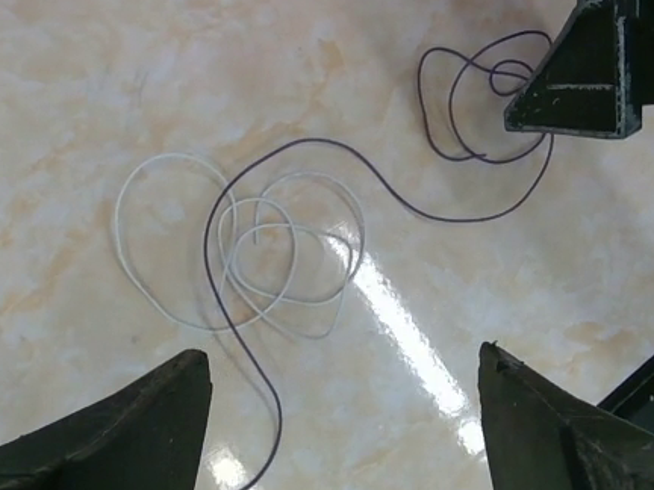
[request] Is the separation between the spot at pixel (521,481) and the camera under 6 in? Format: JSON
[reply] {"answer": true}
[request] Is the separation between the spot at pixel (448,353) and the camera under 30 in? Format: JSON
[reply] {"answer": true}
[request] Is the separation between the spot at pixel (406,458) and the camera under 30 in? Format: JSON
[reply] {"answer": true}
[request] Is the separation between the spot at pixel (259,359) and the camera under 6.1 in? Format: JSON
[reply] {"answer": false}
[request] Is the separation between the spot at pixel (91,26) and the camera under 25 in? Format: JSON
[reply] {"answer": true}
